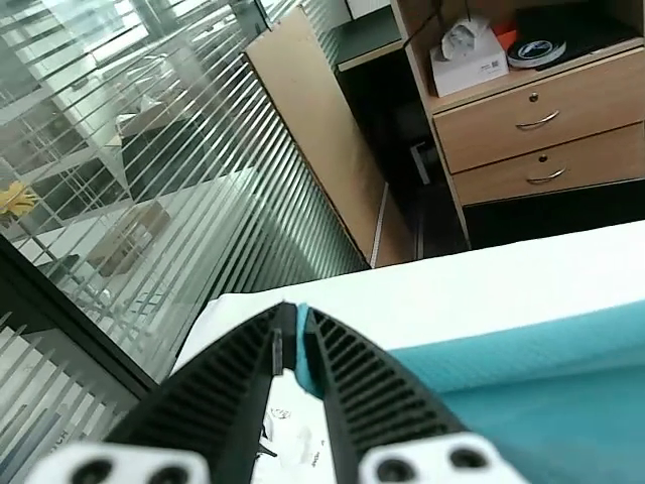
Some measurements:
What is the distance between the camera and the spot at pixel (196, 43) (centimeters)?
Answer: Roughly 109.4 cm.
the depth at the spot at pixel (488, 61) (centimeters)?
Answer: Roughly 137.3 cm.
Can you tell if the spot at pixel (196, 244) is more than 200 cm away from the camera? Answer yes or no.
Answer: No.
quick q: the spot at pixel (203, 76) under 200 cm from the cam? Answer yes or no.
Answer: Yes.
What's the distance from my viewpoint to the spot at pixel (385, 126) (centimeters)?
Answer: Roughly 205.1 cm.
